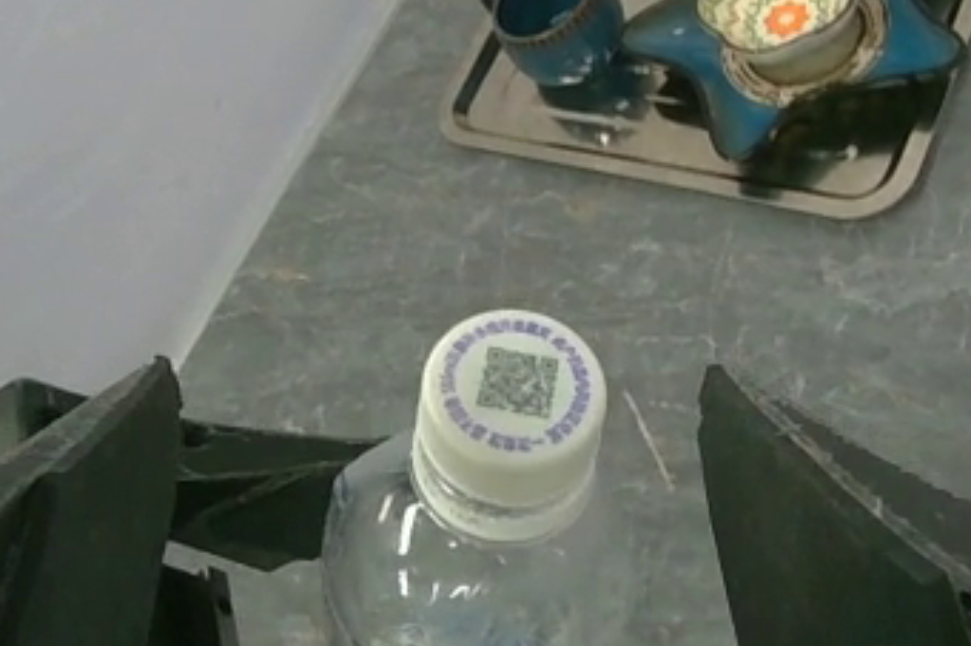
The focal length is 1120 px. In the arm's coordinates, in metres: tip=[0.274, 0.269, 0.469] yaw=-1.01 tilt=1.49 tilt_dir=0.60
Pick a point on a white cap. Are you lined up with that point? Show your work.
White cap: pixel (511, 382)
Where the gripper would land if lowered vertically: (538, 472)
Error right in the picture: about -0.003 m
Error up in the picture: about 0.015 m
Picture right, in the arm's axes = (cos(yaw), sin(yaw)) = (cos(-1.01), sin(-1.01)) = (0.532, -0.847)
Picture up, in the arm's axes = (-sin(yaw), cos(yaw)) = (0.847, 0.532)
Move = error right * picture right + error up * picture up = -0.003 * (0.532, -0.847) + 0.015 * (0.847, 0.532) = (0.011, 0.011) m
Goal = tip + move = (0.274, 0.269) + (0.011, 0.011) = (0.285, 0.280) m
Distance to move = sqrt(0.011^2 + 0.011^2) = 0.016 m
Lined up (within 0.02 m)? 0.016 < 0.02, so yes
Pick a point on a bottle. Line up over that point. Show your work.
Bottle: pixel (474, 559)
Where the gripper would land if lowered vertically: (538, 472)
Error right in the picture: about -0.028 m
Error up in the picture: about 0.001 m
Picture right, in the arm's axes = (cos(yaw), sin(yaw)) = (cos(-1.01), sin(-1.01)) = (0.532, -0.847)
Picture up, in the arm's axes = (-sin(yaw), cos(yaw)) = (0.847, 0.532)
Move = error right * picture right + error up * picture up = -0.028 * (0.532, -0.847) + 0.001 * (0.847, 0.532) = (-0.014, 0.024) m
Goal = tip + move = (0.274, 0.269) + (-0.014, 0.024) = (0.260, 0.293) m
Distance to move = sqrt((-0.014)^2 + 0.024^2) = 0.028 m
Lined up before moving (within 0.02 m)? 0.028 >= 0.02, so no
